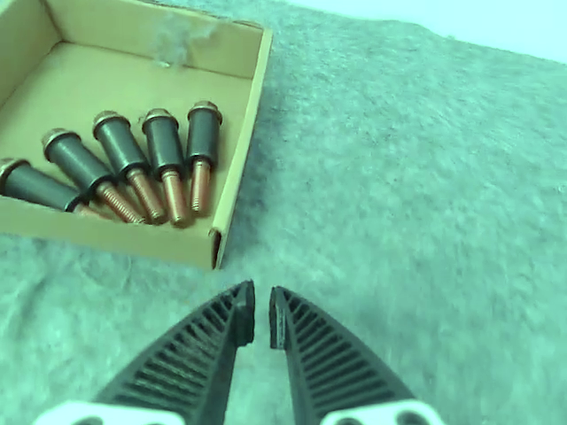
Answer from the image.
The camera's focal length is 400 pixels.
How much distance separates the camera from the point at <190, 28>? 258 mm.
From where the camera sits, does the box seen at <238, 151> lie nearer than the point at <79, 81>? Yep.
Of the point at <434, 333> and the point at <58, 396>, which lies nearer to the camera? The point at <58, 396>.
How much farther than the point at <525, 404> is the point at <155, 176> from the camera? 37 mm.
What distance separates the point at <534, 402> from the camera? 184 mm.
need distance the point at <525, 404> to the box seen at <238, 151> 176 mm.
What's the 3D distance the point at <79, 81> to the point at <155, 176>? 102 mm.
